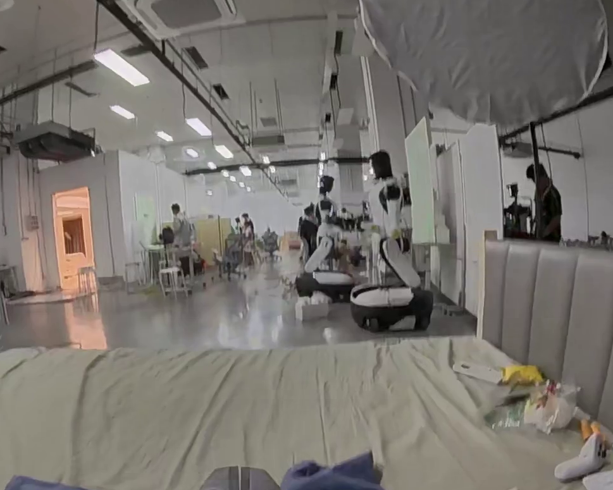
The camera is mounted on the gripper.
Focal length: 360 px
I need to know which of pixel (436,347) and pixel (294,448) is farther from the camera.
pixel (436,347)

hey which is further back, pixel (522,278) or pixel (33,229)
pixel (33,229)

Measure pixel (252,159) to pixel (294,448), straight line. Use metres. Number only.
7.72

